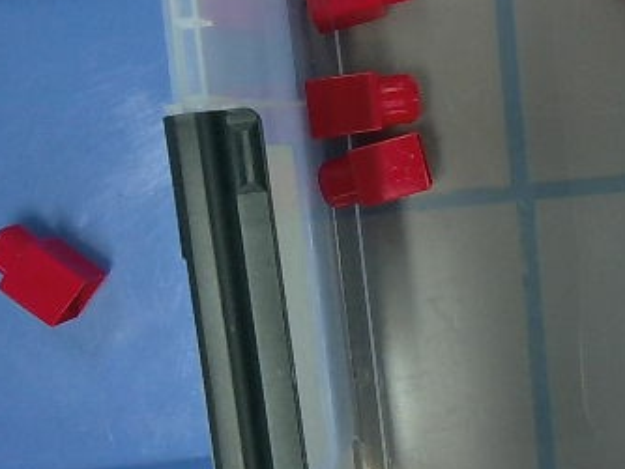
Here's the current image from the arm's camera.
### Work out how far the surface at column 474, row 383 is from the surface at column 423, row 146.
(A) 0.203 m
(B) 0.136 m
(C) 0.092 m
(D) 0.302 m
(B)

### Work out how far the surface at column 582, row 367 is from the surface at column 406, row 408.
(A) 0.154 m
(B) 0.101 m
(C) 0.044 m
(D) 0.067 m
(B)

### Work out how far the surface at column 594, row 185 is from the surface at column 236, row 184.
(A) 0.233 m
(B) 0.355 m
(A)

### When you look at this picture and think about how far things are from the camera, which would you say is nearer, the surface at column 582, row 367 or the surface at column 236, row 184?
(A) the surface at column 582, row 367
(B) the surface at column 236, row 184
(B)

